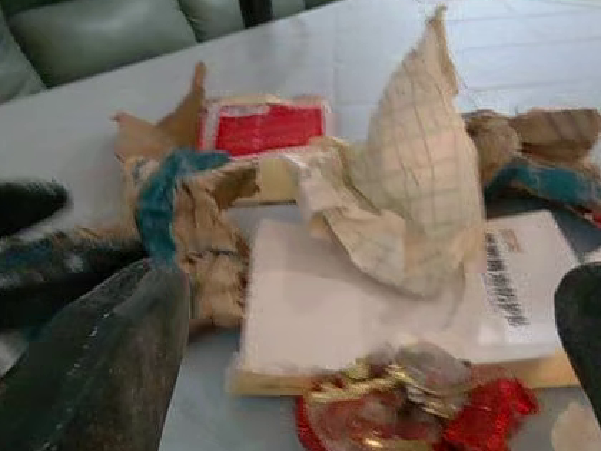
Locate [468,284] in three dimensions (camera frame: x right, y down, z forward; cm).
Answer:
(7.4, 2.6, 25.1)

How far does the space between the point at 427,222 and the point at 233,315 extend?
0.095 metres

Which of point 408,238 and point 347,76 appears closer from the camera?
point 408,238

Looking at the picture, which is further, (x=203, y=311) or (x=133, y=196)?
(x=133, y=196)

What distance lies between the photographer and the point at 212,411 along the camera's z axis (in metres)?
0.220

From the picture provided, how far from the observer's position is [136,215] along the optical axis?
27.9 centimetres

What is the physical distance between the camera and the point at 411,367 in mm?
183

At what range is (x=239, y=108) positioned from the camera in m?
0.414

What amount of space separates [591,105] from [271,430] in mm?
379

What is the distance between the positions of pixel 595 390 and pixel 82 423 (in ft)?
0.246

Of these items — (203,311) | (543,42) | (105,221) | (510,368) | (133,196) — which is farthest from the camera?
(543,42)

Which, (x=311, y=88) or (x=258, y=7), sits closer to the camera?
(x=311, y=88)

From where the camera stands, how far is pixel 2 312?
22.6cm

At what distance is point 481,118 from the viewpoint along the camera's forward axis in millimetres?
318

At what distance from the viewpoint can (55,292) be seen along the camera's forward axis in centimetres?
23.9

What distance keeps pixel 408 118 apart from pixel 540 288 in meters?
0.097

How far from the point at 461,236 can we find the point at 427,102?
0.064 metres

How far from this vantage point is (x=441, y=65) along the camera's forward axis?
0.843ft

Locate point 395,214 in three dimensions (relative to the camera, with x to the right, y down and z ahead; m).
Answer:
(0.044, -0.005, 0.266)

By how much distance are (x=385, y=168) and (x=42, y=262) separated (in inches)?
6.15

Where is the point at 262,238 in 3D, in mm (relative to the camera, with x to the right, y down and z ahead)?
(-19, 7, 290)

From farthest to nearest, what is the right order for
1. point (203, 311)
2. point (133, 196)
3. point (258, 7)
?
1. point (258, 7)
2. point (133, 196)
3. point (203, 311)

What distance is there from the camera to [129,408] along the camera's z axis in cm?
7.3
